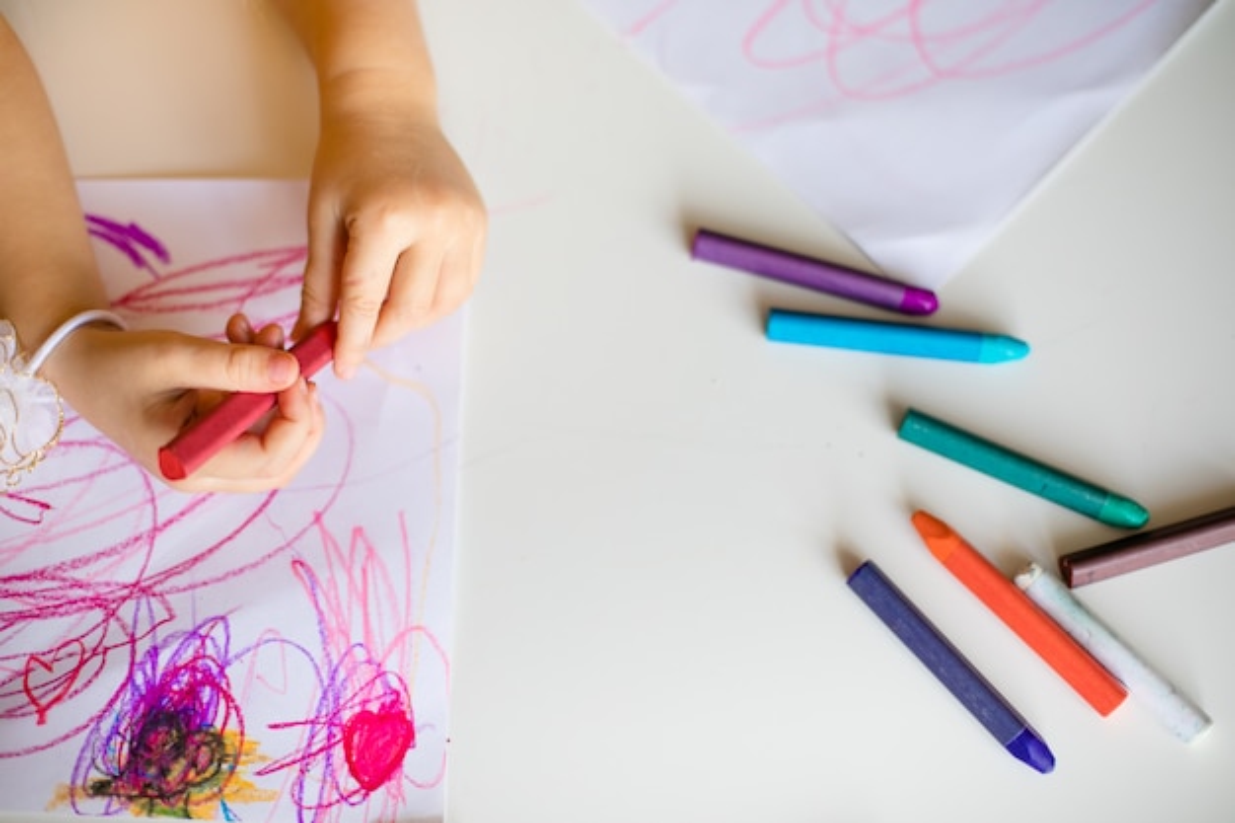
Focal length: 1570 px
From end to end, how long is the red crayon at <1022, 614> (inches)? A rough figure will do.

about 3 inches

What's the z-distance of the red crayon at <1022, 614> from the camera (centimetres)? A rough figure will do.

about 47 centimetres

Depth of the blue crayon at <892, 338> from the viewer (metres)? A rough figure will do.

about 0.49 metres

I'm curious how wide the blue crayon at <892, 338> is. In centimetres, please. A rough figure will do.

about 1 centimetre

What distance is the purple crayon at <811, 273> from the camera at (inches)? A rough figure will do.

about 19 inches

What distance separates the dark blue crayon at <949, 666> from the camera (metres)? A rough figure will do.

about 0.47 metres

